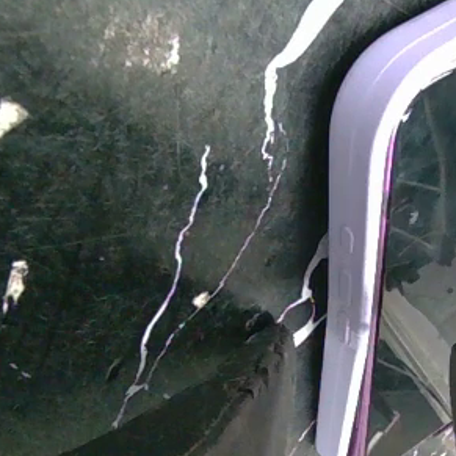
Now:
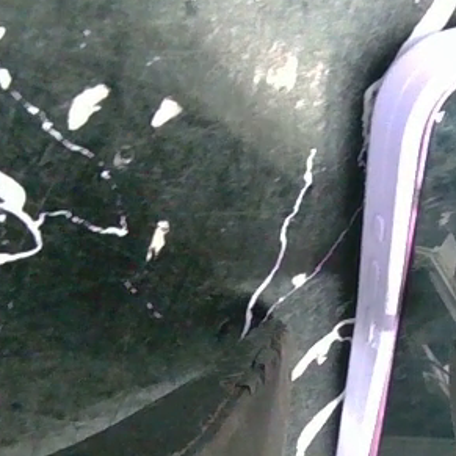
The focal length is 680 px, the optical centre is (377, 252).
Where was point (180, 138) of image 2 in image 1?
[31, 151]
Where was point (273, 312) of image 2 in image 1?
[172, 342]
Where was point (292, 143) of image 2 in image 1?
[180, 141]
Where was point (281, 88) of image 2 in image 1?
[162, 73]
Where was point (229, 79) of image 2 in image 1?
[91, 66]
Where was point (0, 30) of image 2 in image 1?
out of view
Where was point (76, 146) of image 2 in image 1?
out of view
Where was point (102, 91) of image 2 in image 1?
out of view
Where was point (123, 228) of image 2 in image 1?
out of view
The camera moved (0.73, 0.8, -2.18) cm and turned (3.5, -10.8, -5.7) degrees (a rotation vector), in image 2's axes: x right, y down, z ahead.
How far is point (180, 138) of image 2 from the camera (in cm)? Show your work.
Match in image 1: (31, 151)
Lens distortion: small
With the camera's turn undone = (31, 151) rotated by (-3.5, 10.8, 5.7) degrees = (190, 174)
Disparity in y = 174 − 138 = 36 px
Pixels from centre = 174 − 252 = -78 px
Depth = (focal length × move down − pixels from centre × move ahead) / disparity = (680 × 0.8 − (-78) × (-2.18)) / 36 = (544 − 170.04) / 36 = 373.96 / 36 = 10.4 cm
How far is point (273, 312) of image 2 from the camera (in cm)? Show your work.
Match in image 1: (172, 342)
Lens distortion: small
With the camera's turn undone = (172, 342) rotated by (-3.5, 10.8, 5.7) degrees = (295, 366)
Disparity in y = 366 − 312 = 54 px
Pixels from centre = 366 − 252 = 114 px
Depth = (focal length × move down − pixels from centre × move ahead) / disparity = (680 × 0.8 − 114 × (-2.18)) / 54 = (544 − (-248.52)) / 54 = 792.52 / 54 = 14.7 cm
